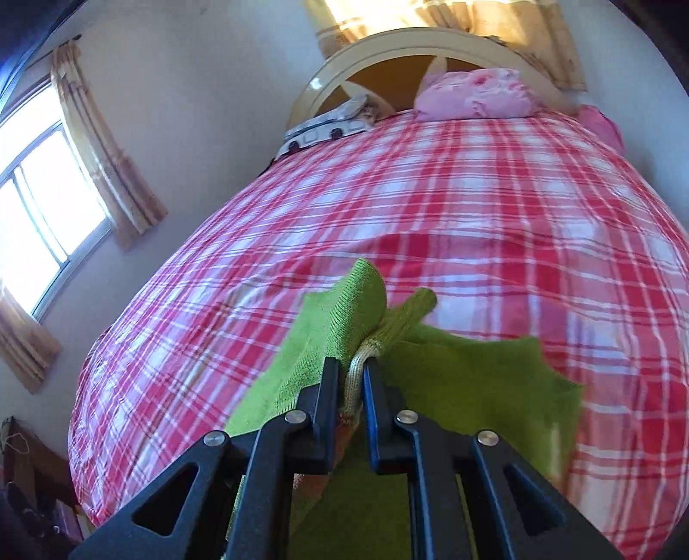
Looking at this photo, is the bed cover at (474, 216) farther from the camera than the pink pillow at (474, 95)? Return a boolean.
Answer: false
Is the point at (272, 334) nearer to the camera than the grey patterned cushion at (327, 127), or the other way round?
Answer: point at (272, 334)
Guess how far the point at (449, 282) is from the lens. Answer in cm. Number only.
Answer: 28.4
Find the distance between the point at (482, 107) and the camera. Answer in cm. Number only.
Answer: 73.1
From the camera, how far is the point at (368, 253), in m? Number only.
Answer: 0.368
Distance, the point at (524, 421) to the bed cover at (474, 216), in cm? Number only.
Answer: 29.9
